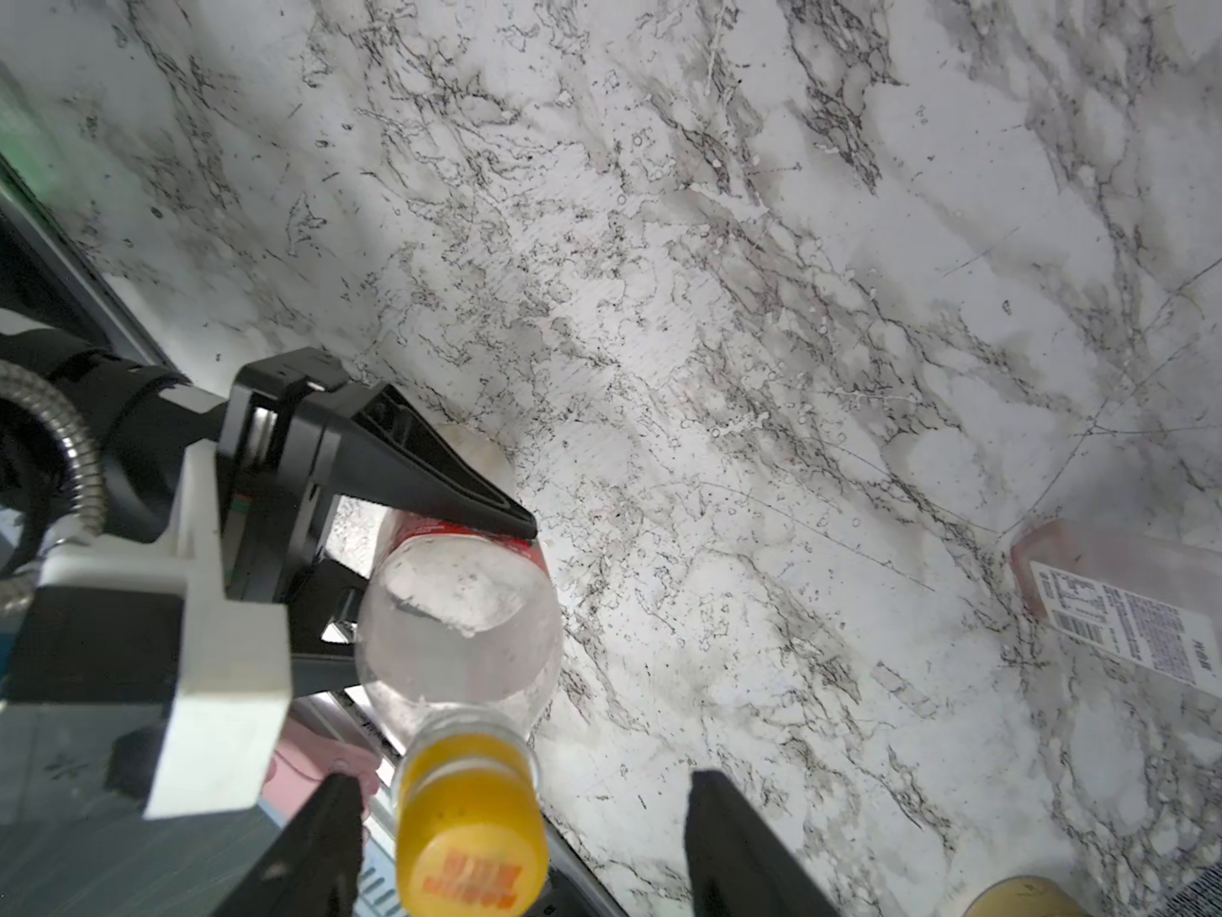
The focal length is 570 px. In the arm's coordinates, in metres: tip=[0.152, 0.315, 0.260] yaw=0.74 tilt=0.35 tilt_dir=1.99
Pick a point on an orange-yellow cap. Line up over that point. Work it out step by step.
Orange-yellow cap: at (472, 843)
Spot straight below the gripper: (529, 772)
Gap right in the picture ≈ -0.011 m
Gap up in the picture ≈ -0.008 m
Picture right, in the arm's axes = (cos(yaw), sin(yaw)) = (cos(0.74), sin(0.74)) = (0.738, 0.674)
Picture up, in the arm's axes = (-sin(yaw), cos(yaw)) = (-0.674, 0.738)
Move = gap right · picture right + gap up · picture up = -0.011 · (0.738, 0.674) + (-0.008) · (-0.674, 0.738) = (-0.003, -0.013) m
Goal = tip + move = (0.152, 0.315) + (-0.003, -0.013) = (0.149, 0.302) m
Distance to move = √((-0.003)² + (-0.013)²) = 0.013 m
Lined up already (within 0.02 m)? 0.013 < 0.02, so yes
